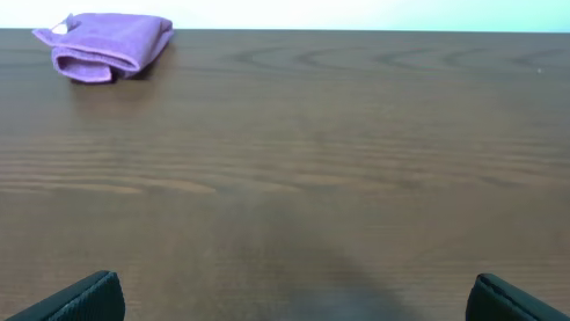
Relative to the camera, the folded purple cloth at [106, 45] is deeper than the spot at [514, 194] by 11.4 cm.
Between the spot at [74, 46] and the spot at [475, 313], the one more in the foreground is the spot at [475, 313].
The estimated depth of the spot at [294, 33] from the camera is 58.6 cm.
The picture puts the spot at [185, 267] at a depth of 26.8 cm.
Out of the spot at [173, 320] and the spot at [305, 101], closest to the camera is the spot at [173, 320].
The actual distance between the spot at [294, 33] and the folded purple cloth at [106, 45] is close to 27.5 cm.
